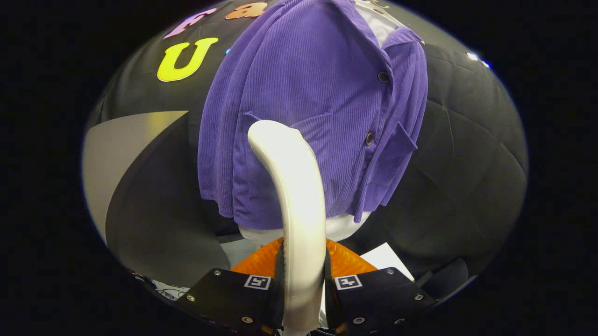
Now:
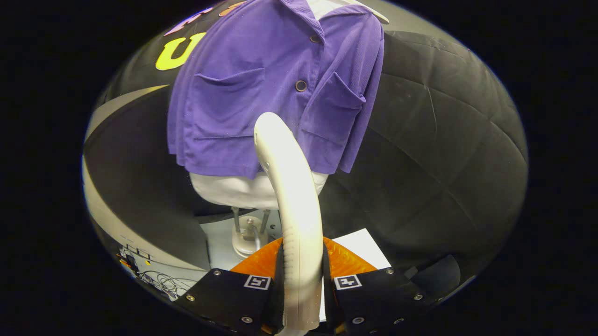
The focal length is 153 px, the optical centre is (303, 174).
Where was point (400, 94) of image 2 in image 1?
hidden
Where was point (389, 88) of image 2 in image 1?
hidden
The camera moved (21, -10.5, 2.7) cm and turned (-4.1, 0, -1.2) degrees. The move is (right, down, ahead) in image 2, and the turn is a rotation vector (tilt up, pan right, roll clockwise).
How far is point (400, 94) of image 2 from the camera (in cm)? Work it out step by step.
Match in image 1: hidden, so can't triangulate
Estimated depth ≈ 43.9 cm
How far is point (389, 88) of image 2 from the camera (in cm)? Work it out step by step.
Match in image 1: hidden, so can't triangulate
Estimated depth ≈ 46.6 cm
